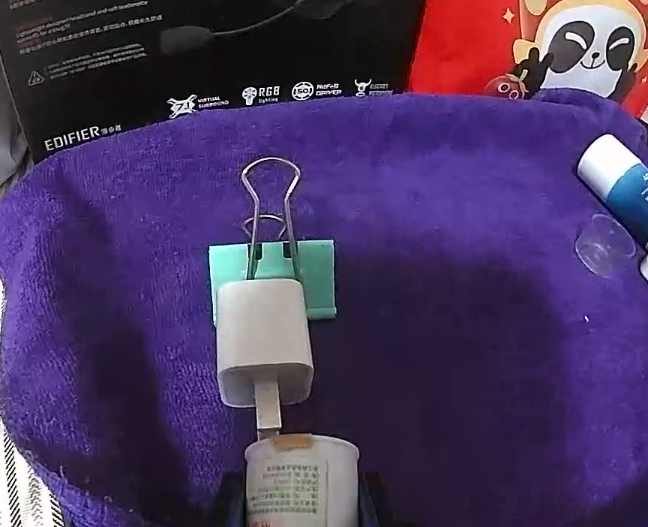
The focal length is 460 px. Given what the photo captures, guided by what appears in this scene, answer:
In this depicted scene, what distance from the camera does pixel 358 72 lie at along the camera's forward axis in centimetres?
23.9

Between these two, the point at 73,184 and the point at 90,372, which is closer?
the point at 90,372

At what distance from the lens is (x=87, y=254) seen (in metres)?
0.14

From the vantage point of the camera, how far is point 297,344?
120 mm

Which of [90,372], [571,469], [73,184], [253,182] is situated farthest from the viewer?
[253,182]

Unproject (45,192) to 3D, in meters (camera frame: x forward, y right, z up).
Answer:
(0.142, -0.097, 0.030)

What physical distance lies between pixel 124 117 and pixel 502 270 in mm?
188

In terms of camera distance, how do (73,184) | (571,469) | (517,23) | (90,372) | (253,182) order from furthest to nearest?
1. (517,23)
2. (253,182)
3. (73,184)
4. (571,469)
5. (90,372)

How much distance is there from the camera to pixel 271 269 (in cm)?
14.7

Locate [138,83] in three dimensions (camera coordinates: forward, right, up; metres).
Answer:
(0.196, -0.085, 0.090)

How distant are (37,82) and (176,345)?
14.3cm

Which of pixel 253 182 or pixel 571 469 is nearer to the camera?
pixel 571 469

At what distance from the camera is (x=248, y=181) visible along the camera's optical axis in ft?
0.60

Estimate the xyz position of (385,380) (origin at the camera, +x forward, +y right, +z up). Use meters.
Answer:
(0.143, 0.020, -0.037)

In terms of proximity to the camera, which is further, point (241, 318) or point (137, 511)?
point (241, 318)

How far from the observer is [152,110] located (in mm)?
210

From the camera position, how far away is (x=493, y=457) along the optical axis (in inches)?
5.10

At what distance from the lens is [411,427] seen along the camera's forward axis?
5.25 inches

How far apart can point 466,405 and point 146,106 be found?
0.19 m

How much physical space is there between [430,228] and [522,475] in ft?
0.35

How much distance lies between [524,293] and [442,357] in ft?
0.18

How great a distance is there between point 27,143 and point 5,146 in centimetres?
1.5

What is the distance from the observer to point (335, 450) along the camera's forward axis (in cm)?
9.8
